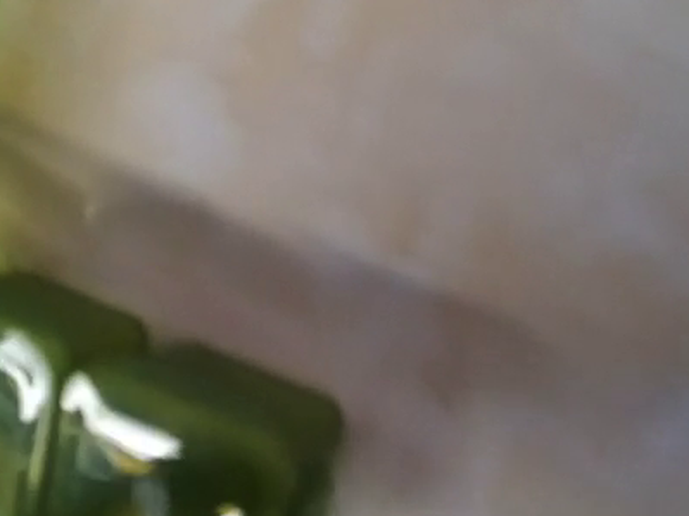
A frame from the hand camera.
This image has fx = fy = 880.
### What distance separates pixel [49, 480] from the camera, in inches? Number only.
3.9

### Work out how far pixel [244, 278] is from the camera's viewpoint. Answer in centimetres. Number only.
11.6

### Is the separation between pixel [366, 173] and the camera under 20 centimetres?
yep

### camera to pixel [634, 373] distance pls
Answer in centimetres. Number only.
10.1

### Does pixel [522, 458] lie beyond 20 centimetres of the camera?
nope

